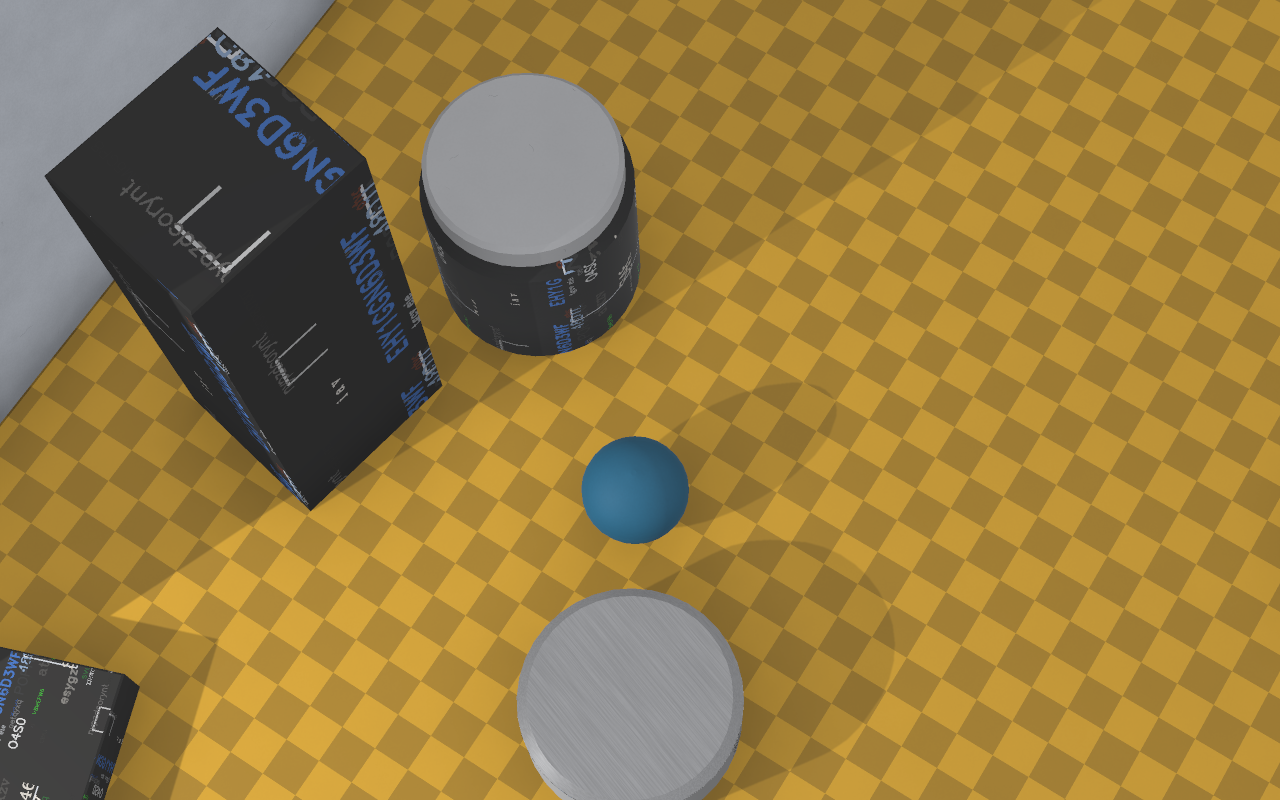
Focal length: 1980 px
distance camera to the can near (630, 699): 28.9 inches
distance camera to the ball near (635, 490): 29.8 inches
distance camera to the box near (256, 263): 24.5 inches
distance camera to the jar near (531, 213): 29.0 inches
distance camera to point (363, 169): 25.0 inches
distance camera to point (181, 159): 24.9 inches
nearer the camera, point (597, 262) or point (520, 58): point (597, 262)
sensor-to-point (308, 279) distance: 25.9 inches
